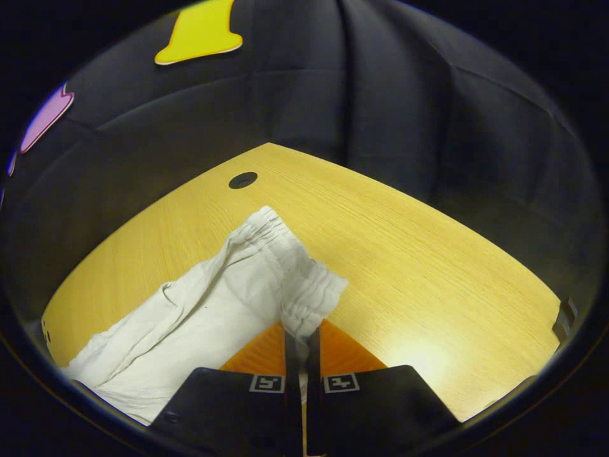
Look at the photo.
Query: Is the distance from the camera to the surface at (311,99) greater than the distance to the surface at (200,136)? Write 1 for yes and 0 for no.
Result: 1
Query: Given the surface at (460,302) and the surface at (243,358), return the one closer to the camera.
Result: the surface at (243,358)
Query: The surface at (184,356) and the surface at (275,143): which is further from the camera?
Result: the surface at (275,143)
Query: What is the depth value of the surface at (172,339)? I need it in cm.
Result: 15.4cm
